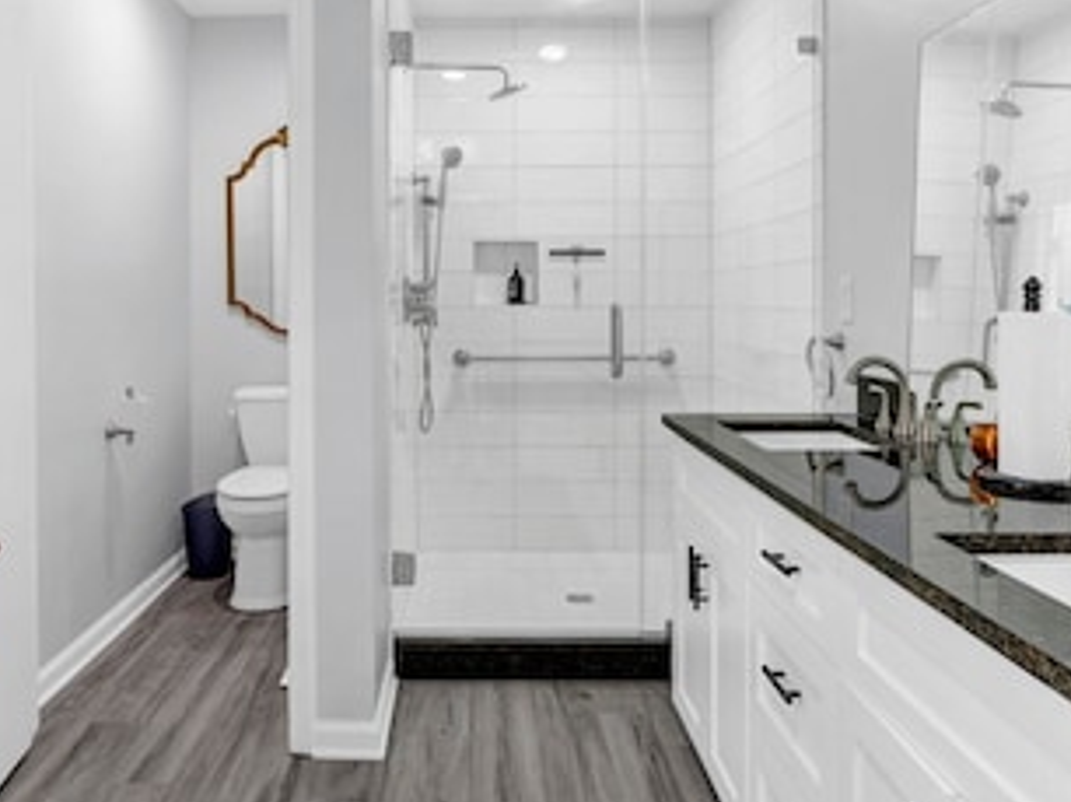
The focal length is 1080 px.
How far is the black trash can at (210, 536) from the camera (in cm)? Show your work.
Endpoints: (202, 493), (213, 580)
Physical span ≈ 36.7 cm
Apparent span = √((213 − 202)² + (580 − 493)²) = 88 px
Distance from the camera = focal length × physical span ÷ apparent span = 1080 × 36.7 ÷ 88 = 450.4 cm
